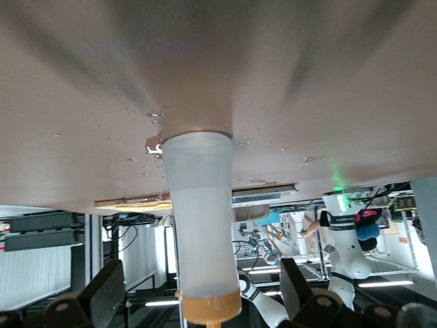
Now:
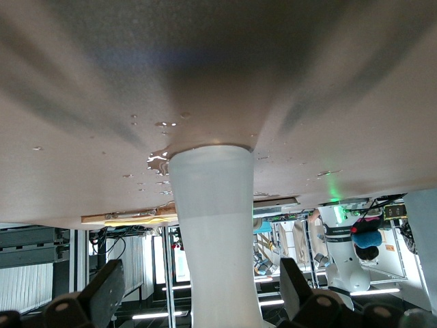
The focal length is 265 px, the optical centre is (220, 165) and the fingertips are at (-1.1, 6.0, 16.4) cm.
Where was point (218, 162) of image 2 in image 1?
[199, 146]
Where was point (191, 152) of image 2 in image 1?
[178, 139]
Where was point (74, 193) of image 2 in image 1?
[87, 176]
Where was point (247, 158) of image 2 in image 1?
[226, 145]
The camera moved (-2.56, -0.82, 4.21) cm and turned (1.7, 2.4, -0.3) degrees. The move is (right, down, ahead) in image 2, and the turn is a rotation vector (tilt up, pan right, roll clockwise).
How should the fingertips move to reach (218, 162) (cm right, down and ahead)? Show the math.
In image 1: (199, 146)
Lens distortion: small
Without the rotation = (199, 146) rotated by (-1.7, -2.4, 0.3) degrees = (188, 154)
Parallax in x = 188 - 218 = -30 px
Pixels from centre = 188 - 220 = -32 px
Depth = (focal length * move right - pixels from centre * move ahead) / parallax = (265 * (-2.56) - (-32) * 4.21) / (-30) = (-678.4 - (-134.72)) / (-30) = -543.68 / (-30) = 18.1 cm
Right of the camera = (x - centre x) * depth / focal length = (218 - 220) * 18.1 / 265 = -0.1 cm
Down from the camera = (y - centre y) * depth / focal length = (162 - 165) * 18.1 / 265 = -0.2 cm
Offset = (right, down, depth) - fingertips = (-0.1, -0.2, 18.1) - (-1.1, 6.0, 16.4) = (1.0, -6.2, 1.7) cm
Between the fingers? no
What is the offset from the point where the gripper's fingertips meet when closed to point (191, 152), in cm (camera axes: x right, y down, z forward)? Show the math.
In image 1: (178, 139)
Lens distortion: small
Without the rotation = (178, 139) rotated by (-1.7, -2.4, 0.3) degrees = (167, 147)
Parallax in x = 167 - 191 = -24 px
Pixels from centre = 167 - 220 = -53 px
Depth = (focal length * move right - pixels from centre * move ahead) / parallax = (265 * (-2.56) - (-53) * 4.21) / (-24) = (-678.4 - (-223.13)) / (-24) = -455.27 / (-24) = 19.0 cm
Right of the camera = (x - centre x) * depth / focal length = (191 - 220) * 19.0 / 265 = -2.1 cm
Down from the camera = (y - centre y) * depth / focal length = (152 - 165) * 19.0 / 265 = -0.9 cm
Offset = (right, down, depth) - fingertips = (-2.1, -0.9, 19.0) - (-1.1, 6.0, 16.4) = (-1.0, -6.9, 2.6) cm
Between the fingers? no
